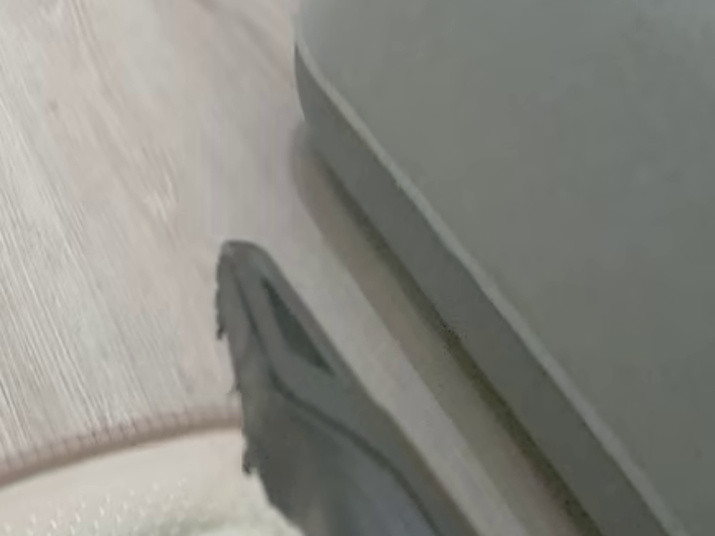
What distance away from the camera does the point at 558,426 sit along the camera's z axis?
0.538 m

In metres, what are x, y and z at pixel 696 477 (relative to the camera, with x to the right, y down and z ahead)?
(0.157, 0.100, 0.475)

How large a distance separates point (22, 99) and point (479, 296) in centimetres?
37.3

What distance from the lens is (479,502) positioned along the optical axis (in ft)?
1.958

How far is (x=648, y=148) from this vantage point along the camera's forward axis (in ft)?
1.468

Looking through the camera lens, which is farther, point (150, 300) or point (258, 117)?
point (258, 117)

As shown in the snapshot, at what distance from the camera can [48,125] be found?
608mm

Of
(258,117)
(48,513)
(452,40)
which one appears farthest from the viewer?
(258,117)

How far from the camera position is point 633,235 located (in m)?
0.462

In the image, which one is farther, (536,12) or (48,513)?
(536,12)

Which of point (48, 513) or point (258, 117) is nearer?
point (48, 513)

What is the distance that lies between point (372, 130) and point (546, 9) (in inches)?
5.58

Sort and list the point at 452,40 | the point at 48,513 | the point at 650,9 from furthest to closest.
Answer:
the point at 452,40 > the point at 650,9 > the point at 48,513

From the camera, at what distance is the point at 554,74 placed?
1.545 ft

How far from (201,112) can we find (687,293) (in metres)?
0.394

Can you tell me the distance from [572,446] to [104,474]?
0.289 meters

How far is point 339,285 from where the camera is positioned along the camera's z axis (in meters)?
0.647

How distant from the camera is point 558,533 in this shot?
0.610 meters

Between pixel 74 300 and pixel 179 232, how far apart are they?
0.106 metres

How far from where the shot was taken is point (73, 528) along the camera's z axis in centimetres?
36.5

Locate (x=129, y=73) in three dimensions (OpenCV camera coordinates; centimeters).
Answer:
(-19.2, -17.0, 68.0)

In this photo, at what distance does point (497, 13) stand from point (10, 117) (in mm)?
363

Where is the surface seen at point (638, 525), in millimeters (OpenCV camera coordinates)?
(142, 135, 515)
